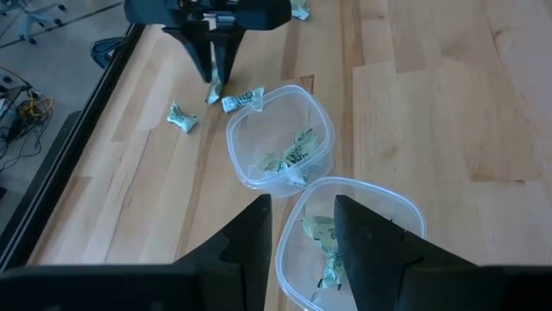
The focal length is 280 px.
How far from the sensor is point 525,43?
0.820ft

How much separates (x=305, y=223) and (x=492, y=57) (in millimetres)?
230

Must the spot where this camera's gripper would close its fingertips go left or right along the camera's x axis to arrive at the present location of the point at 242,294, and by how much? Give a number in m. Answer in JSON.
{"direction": "left", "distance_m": 0.018}

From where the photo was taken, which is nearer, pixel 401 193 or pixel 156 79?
pixel 401 193

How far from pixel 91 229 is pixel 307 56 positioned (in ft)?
1.108

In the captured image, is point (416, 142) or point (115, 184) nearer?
point (416, 142)

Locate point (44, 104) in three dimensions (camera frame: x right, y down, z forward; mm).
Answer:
(-2204, -501, 2600)

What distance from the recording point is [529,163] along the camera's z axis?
204 mm

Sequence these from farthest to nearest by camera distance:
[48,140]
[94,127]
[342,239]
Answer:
[48,140] > [94,127] > [342,239]

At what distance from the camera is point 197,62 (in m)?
0.339

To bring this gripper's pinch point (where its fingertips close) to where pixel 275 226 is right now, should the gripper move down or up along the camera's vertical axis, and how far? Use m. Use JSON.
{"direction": "down", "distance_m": 0.043}

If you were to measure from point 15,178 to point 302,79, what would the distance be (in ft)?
9.249

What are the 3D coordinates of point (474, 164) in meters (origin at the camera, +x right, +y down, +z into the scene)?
(0.154, 0.005, 0.218)

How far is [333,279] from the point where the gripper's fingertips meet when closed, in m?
0.123

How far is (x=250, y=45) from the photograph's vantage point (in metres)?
0.396

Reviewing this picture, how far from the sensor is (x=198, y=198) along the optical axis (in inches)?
11.82

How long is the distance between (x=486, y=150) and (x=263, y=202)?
0.691ft

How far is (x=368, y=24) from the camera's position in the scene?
0.332 metres

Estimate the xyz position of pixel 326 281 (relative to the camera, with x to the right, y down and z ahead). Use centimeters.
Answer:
(3.6, 9.1, 20.7)

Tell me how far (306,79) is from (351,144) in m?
0.105

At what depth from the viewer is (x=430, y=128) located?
0.802ft

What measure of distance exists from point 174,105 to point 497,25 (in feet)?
1.219

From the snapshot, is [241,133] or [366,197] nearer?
[366,197]

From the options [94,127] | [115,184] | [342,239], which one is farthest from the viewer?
[94,127]

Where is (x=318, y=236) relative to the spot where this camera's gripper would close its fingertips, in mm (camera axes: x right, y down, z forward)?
(19, 38, 96)

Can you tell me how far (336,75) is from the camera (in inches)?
12.30

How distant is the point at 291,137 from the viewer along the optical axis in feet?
0.964
